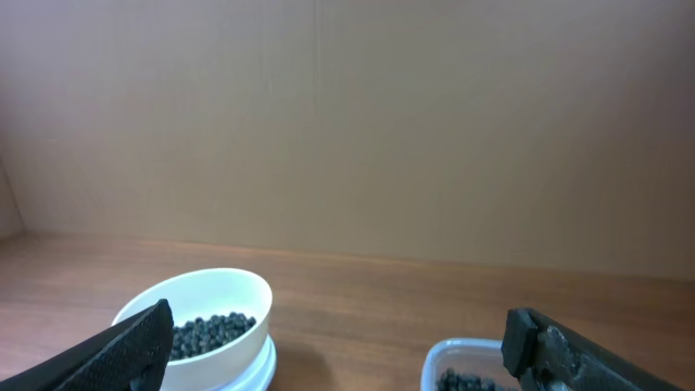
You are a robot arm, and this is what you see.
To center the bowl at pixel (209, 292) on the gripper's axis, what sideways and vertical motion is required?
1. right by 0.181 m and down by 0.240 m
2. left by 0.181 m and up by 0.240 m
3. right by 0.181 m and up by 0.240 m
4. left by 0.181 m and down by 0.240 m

4. left by 0.181 m and down by 0.240 m

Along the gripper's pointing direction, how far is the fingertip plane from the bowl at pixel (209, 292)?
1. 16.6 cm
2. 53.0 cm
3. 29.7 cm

3. 29.7 cm

